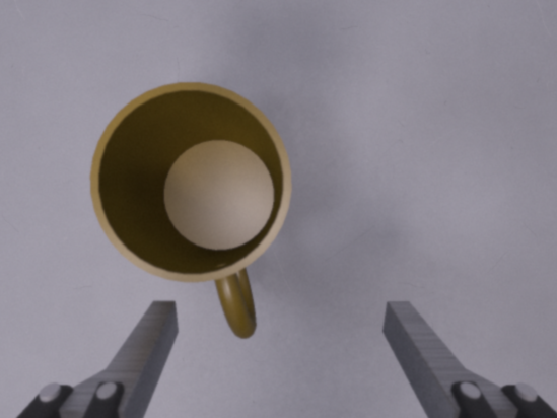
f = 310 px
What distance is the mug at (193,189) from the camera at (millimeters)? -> 195 millimeters
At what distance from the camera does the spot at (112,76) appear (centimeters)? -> 19.7 centimeters
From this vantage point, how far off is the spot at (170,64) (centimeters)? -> 19.9 centimeters
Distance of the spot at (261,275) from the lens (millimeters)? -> 201 millimeters
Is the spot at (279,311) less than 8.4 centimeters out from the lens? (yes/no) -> No
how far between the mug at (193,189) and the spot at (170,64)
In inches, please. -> 3.2 inches
